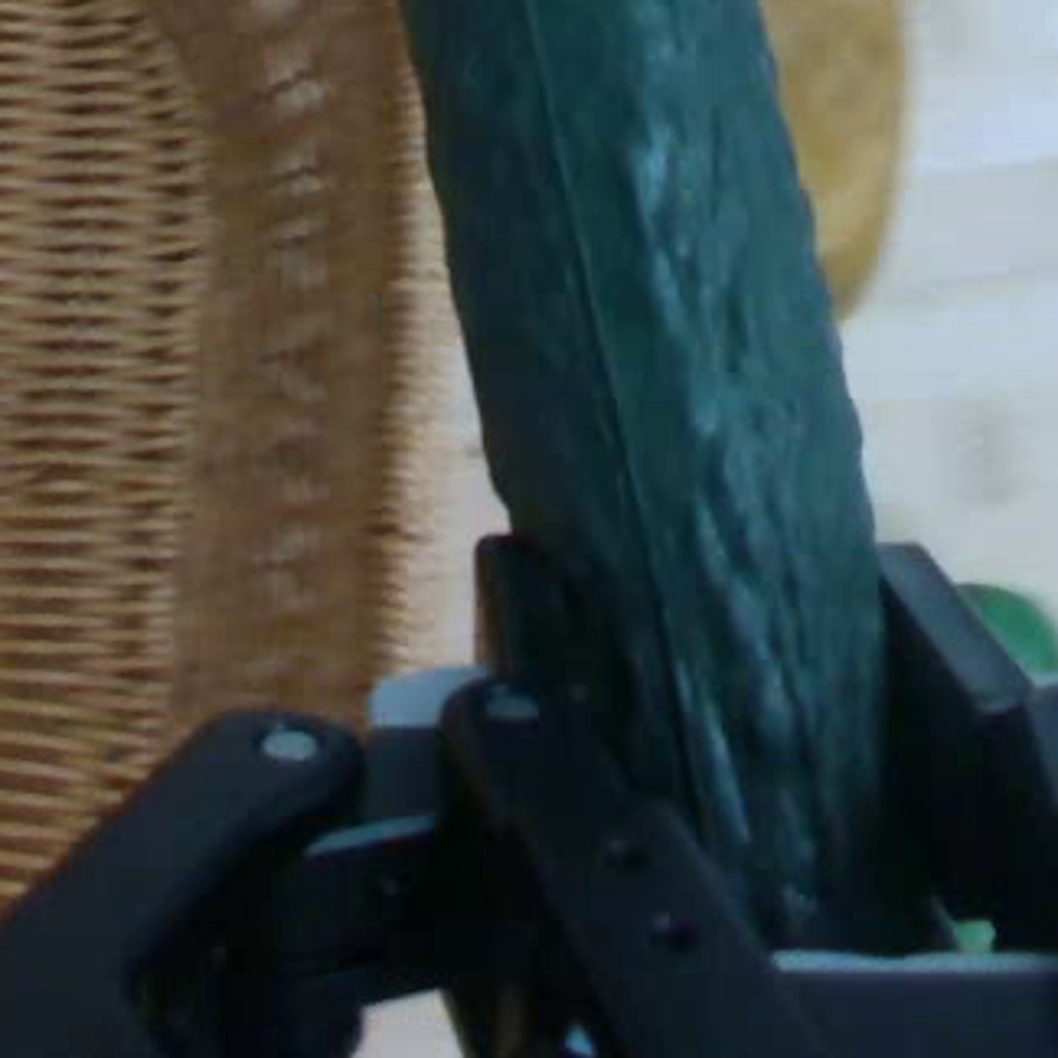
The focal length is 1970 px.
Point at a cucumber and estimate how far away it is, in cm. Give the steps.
Position in the image: (628, 233)
Endpoints: (449, 250), (793, 174)
Size in the image = sqrt((793 - 449)^2 + (250 - 174)^2) = 352 px
Physical size ≈ 2.9 cm
Distance = focal length * physical size / size in the image = 1970 * 2.9 / 352 = 16.2 cm
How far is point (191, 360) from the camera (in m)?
0.40
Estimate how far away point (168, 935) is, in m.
0.11
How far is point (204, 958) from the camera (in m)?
0.12
